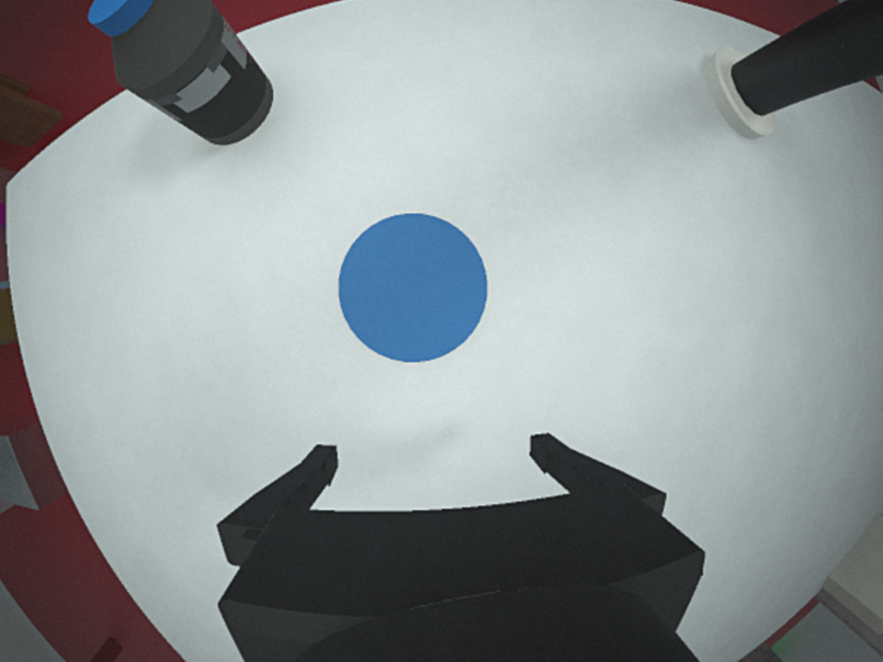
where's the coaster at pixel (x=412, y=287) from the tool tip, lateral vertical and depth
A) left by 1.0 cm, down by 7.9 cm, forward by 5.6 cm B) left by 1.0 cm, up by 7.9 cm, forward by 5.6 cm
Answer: B) left by 1.0 cm, up by 7.9 cm, forward by 5.6 cm
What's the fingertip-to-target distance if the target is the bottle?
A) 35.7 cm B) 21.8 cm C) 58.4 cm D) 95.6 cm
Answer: B) 21.8 cm
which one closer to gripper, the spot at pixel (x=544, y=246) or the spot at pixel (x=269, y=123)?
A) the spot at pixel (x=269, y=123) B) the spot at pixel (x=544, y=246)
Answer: B) the spot at pixel (x=544, y=246)
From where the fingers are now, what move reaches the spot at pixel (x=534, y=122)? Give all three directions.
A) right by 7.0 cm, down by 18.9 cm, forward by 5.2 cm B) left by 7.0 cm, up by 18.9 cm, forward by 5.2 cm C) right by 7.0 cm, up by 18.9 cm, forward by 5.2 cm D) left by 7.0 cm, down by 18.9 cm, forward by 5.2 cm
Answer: C) right by 7.0 cm, up by 18.9 cm, forward by 5.2 cm
